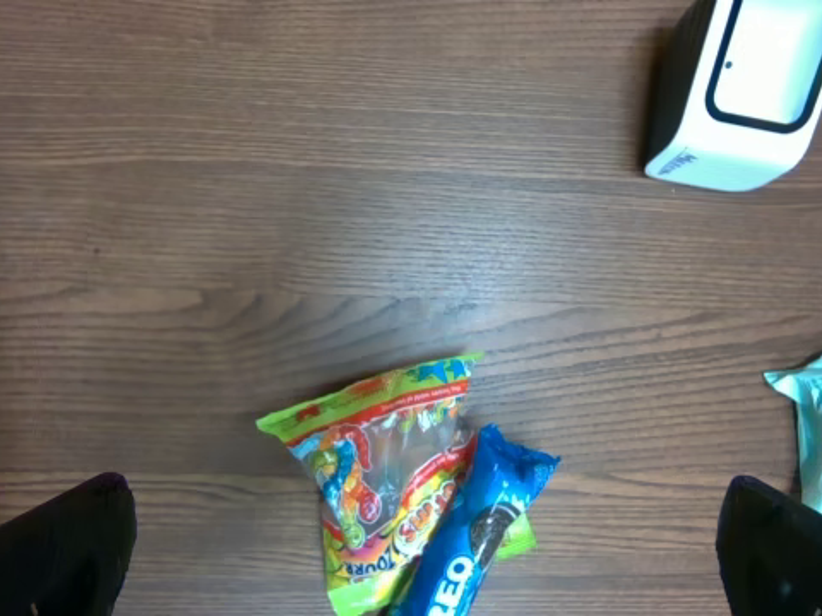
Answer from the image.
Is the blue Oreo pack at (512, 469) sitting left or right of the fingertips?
Right, as far as I can tell.
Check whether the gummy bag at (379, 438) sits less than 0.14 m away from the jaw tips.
no
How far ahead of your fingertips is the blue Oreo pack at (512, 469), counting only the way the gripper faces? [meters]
About 0.193 m.
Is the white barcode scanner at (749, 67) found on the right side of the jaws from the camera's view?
yes
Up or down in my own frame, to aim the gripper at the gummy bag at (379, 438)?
Move the gripper down.
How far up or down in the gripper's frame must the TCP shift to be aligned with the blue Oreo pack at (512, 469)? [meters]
It's 0.167 m down in the gripper's frame.
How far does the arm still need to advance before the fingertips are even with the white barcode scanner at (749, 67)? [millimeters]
303 mm in the pointing direction.
